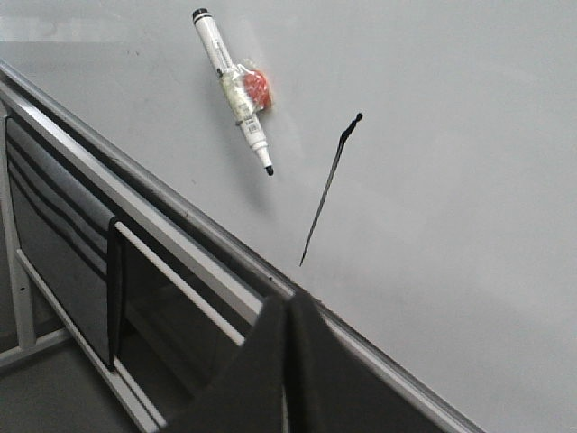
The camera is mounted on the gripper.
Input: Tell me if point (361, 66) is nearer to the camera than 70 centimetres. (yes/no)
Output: yes
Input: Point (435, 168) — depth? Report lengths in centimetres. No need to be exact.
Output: approximately 26 centimetres
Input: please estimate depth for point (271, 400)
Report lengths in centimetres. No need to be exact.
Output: approximately 7 centimetres
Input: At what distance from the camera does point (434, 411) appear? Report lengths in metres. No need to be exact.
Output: approximately 0.29 metres
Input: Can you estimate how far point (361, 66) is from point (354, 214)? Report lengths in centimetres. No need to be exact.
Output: approximately 10 centimetres
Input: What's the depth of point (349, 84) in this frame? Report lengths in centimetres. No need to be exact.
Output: approximately 28 centimetres
